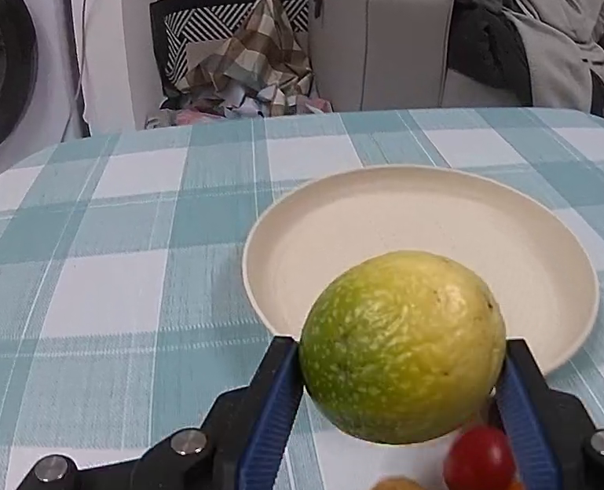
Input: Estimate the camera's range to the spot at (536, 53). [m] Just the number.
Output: 1.100
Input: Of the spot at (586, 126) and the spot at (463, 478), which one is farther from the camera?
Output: spot at (586, 126)
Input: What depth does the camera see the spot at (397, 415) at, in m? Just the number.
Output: 0.106
